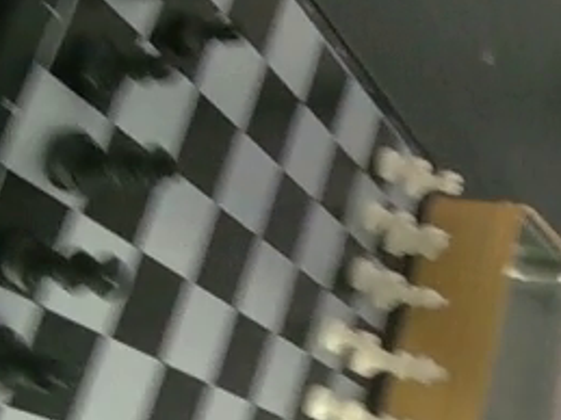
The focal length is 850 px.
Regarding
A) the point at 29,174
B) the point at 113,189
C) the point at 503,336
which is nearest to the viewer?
the point at 29,174

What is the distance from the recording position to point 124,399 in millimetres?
290

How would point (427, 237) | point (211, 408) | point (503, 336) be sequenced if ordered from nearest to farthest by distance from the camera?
point (211, 408) → point (427, 237) → point (503, 336)

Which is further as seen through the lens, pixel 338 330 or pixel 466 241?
pixel 466 241

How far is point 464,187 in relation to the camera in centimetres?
57.4

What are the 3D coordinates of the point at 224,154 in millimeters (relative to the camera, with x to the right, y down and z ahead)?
(-21, -21, 326)

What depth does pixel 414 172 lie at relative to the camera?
0.452 meters

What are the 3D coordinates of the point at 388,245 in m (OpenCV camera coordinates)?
(0.056, 0.019, 0.442)

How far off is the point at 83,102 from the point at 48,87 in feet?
0.046

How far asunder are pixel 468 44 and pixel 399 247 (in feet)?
0.597

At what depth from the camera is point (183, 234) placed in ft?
1.016

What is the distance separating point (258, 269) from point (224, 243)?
1.07 inches

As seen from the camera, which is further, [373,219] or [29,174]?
[373,219]

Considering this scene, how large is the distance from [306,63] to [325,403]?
0.157 meters

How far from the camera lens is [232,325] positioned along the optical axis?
34.0 cm

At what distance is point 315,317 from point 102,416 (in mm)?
134

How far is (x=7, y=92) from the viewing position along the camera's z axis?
242mm

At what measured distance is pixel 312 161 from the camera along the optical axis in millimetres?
379

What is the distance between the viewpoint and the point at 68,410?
26.9cm

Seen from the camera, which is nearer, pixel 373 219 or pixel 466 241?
pixel 373 219

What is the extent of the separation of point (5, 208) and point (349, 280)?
0.209m

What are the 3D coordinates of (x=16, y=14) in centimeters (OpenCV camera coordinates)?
(-7.5, -5.5, 24.4)

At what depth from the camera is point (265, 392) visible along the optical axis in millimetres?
362
